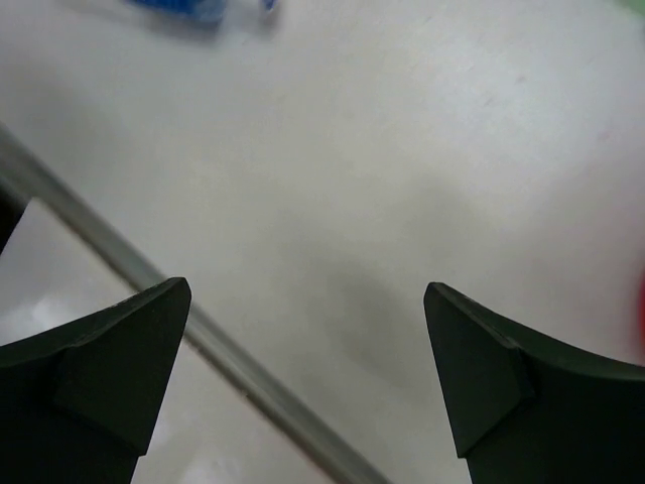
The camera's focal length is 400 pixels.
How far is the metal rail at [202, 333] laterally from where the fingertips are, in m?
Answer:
Left 0.101 metres.
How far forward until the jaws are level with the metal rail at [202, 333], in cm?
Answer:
7.9 centimetres.
